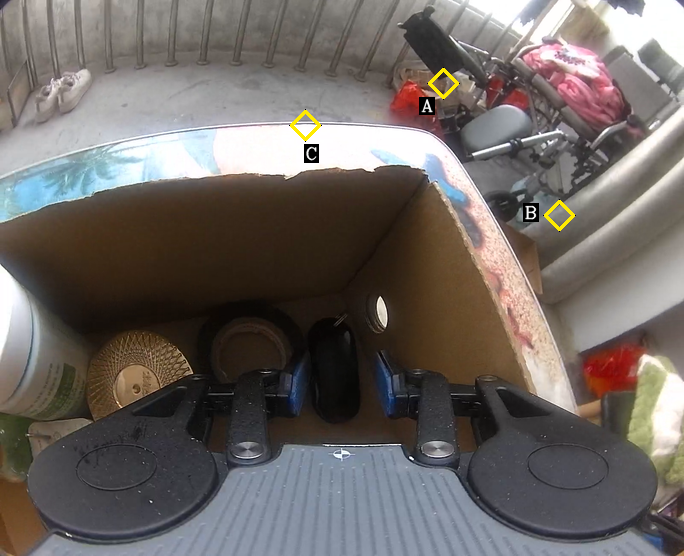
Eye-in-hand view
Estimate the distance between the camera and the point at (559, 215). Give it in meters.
It's 0.863 m away.

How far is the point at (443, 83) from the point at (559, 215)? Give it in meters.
About 0.700 m apart.

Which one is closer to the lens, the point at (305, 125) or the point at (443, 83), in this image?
It looks like the point at (305, 125) is nearer.

